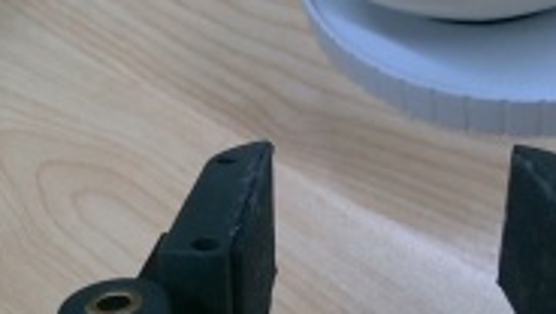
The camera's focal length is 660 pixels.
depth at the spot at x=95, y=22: 27.2 centimetres
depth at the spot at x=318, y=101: 21.3 centimetres
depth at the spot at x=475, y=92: 17.9 centimetres
